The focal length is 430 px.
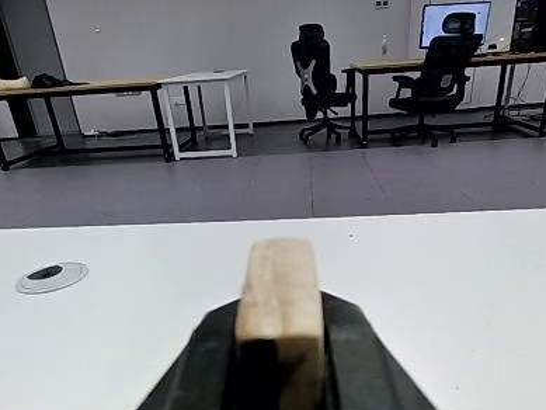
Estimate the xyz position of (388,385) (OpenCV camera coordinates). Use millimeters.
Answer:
(17, 27, 60)

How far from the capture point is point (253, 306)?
7.0 centimetres

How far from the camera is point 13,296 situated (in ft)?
1.016

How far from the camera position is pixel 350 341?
0.069 m

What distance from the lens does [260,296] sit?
73 mm

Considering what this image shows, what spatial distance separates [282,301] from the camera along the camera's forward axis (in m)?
0.071

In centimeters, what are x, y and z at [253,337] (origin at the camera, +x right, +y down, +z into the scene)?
(-0.3, 2.0, 6.3)

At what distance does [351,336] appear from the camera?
0.070 metres

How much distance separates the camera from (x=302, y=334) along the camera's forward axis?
0.063 m

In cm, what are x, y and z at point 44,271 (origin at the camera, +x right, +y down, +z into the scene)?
(-17.8, 5.3, 33.9)

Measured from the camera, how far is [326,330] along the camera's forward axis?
0.072 m

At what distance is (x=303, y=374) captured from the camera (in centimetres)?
6.4
